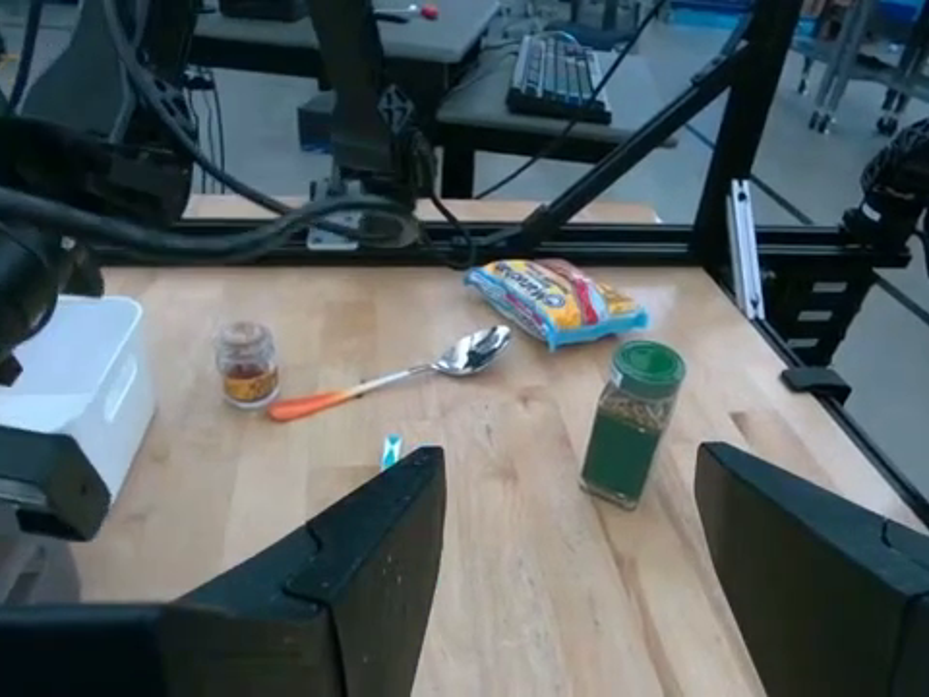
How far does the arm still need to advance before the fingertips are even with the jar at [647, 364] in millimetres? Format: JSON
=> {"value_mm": 255}
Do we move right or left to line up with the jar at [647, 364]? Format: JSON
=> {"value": "right"}
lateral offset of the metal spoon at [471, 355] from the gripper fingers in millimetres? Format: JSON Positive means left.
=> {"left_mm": 42}
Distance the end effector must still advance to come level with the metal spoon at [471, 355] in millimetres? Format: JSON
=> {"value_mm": 389}
